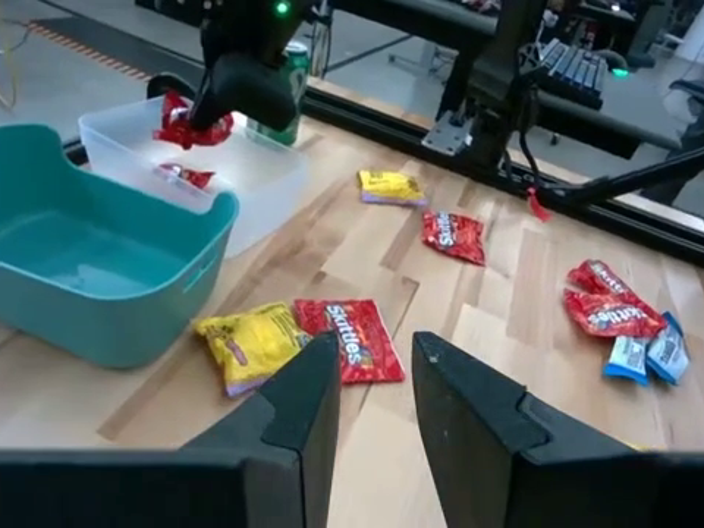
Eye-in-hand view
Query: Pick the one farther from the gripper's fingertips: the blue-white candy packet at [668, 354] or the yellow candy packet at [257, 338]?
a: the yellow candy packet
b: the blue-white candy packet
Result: b
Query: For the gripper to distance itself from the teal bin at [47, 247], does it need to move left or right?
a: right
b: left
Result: a
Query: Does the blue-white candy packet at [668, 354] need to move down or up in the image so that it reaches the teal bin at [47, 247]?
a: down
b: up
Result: b
